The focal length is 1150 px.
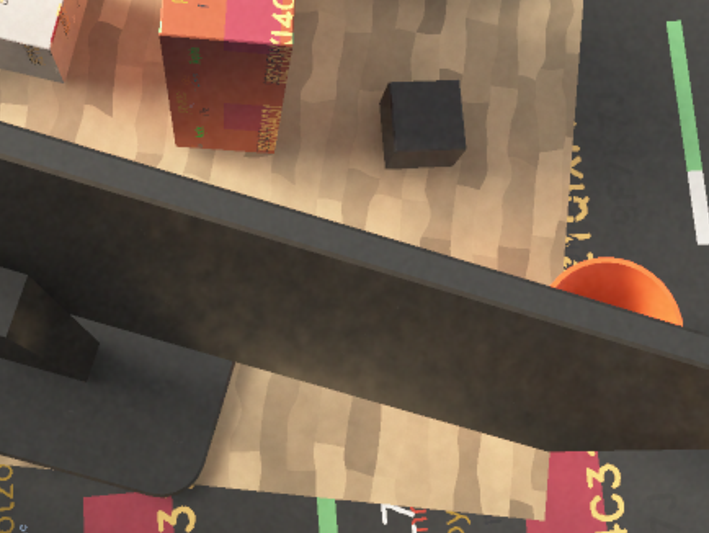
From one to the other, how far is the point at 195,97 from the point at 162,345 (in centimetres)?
16.4

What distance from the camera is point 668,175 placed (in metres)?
0.78

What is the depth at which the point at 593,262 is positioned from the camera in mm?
653

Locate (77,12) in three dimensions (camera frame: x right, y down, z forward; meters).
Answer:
(-0.176, -0.162, 0.732)

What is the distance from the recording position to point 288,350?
18.43 inches

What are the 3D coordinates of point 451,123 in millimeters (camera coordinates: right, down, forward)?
(61, -90, 721)

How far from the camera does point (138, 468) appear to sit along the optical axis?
70.1 cm

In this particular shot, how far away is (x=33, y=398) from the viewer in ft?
2.30

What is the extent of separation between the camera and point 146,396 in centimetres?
70.9

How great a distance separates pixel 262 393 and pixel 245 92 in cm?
20.1

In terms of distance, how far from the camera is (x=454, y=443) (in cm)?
73.5

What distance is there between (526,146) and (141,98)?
0.26 metres

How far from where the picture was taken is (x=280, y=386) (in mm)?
729

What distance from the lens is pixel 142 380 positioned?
2.329 ft

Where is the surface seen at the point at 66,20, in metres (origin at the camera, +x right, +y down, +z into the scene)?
(-0.177, -0.151, 0.705)
